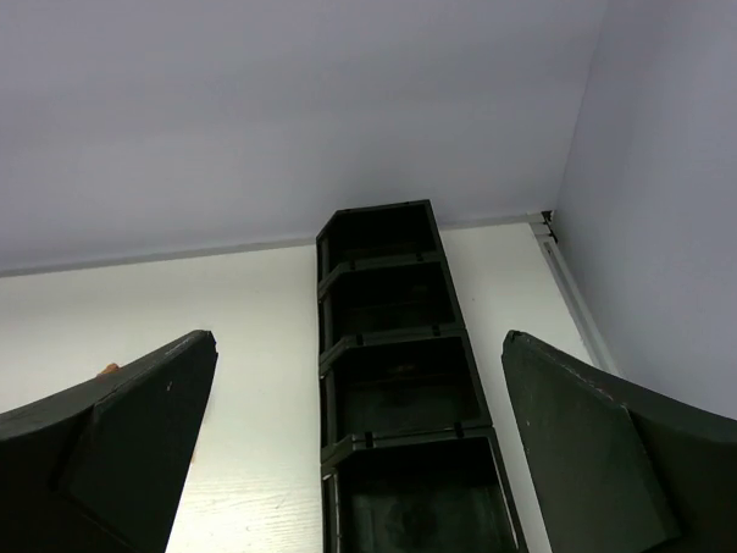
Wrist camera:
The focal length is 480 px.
Prompt: Determine the distance from pixel (404, 521) to pixel (301, 380). Report lengths in cm.
Response: Somewhere around 20.9 centimetres.

Prompt: Need depth of pixel (301, 380) from the camera. Report lengths in cm.
Response: 60.9 centimetres or so.

Prompt: Can you estimate how far pixel (322, 379) is from pixel (370, 86)? Report lengths in cm.
Response: That's roughly 37.9 centimetres.

